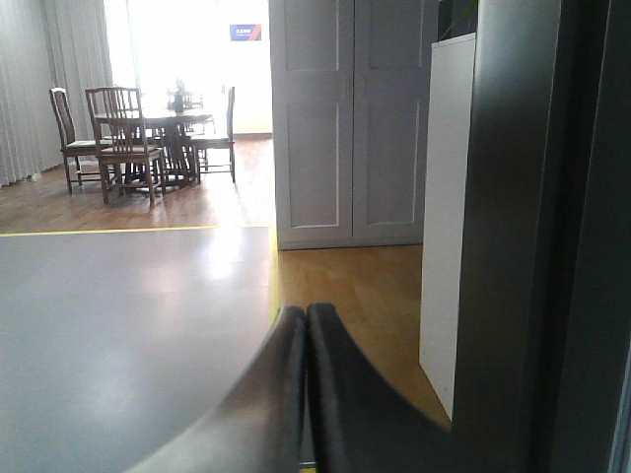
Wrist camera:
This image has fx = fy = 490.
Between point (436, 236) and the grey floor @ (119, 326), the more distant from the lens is the grey floor @ (119, 326).
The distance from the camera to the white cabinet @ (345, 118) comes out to 2.69 m.
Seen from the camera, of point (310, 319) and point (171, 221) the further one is point (171, 221).
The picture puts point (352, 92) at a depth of 2.65 m.
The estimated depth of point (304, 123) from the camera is 2.70 m.
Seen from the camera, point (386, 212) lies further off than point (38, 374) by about 1.05 m.
